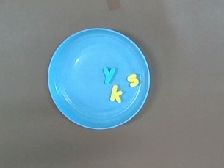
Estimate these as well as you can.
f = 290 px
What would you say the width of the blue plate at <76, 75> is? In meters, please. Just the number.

0.197

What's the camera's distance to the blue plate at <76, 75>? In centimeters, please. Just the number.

56.7

